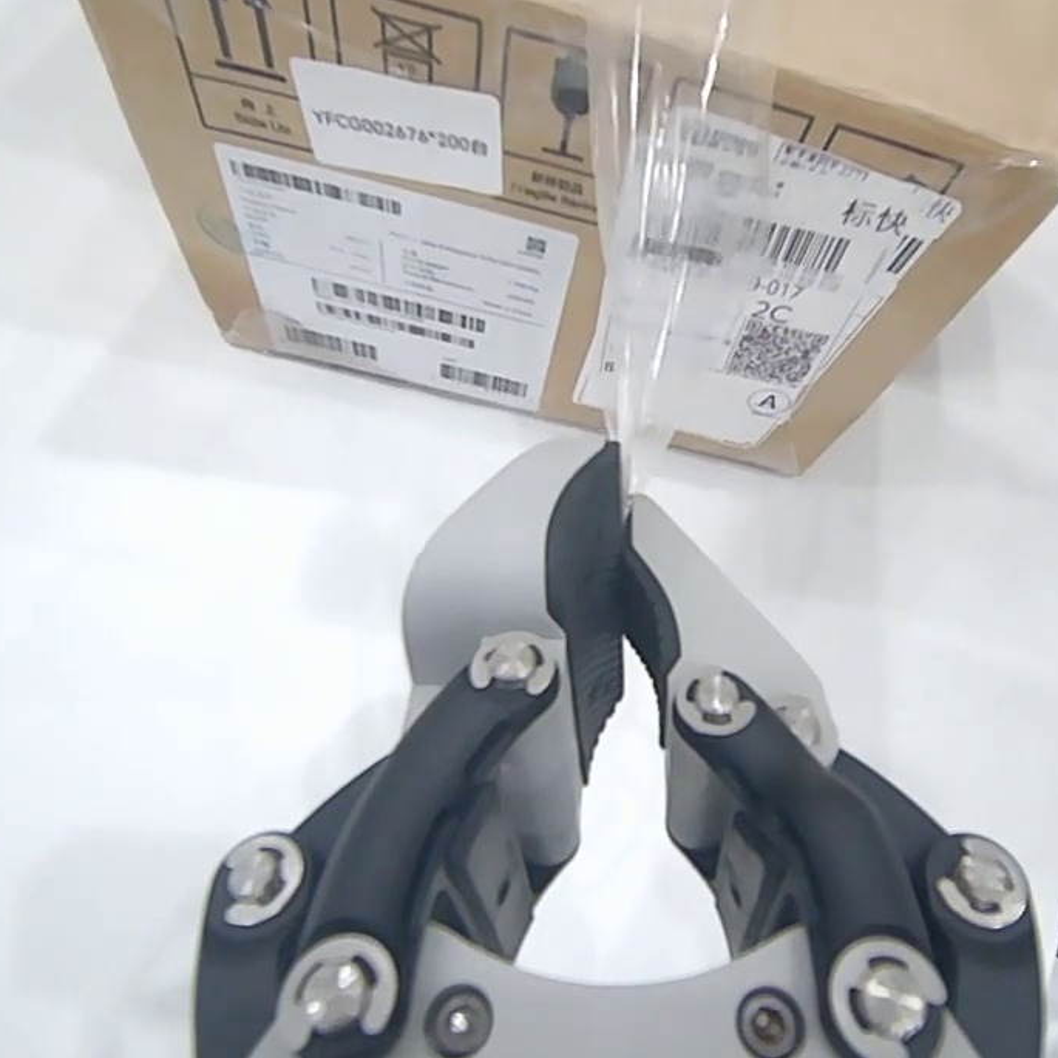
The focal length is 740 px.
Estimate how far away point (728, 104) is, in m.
0.146
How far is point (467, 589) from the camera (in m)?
0.109
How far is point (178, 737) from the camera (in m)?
0.223
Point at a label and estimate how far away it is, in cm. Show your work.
Position in the image: (388, 280)
Edges: (242, 245), (558, 322)
Span in pixels = √((558 − 242)² + (322 − 245)²) = 325 px
True span ≈ 10.2 cm
Depth = focal length × true span / span in pixels = 740 × 10.2 / 325 = 23.2 cm
